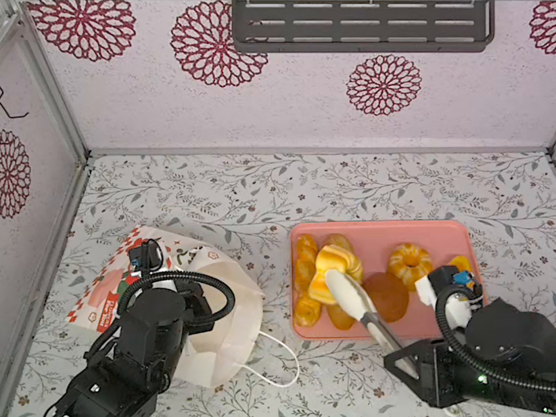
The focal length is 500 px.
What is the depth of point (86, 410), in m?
0.529
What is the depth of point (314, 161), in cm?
122.8
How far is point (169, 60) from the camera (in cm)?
108.4
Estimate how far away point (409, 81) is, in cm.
114.1
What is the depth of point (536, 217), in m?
1.118
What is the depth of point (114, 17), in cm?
101.3
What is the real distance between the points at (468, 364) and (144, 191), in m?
0.890
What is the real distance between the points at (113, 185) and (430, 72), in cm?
77.1
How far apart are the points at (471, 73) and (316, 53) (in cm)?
34.9
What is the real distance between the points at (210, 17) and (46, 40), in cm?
34.9
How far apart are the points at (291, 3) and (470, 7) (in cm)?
34.2
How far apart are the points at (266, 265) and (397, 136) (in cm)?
49.0
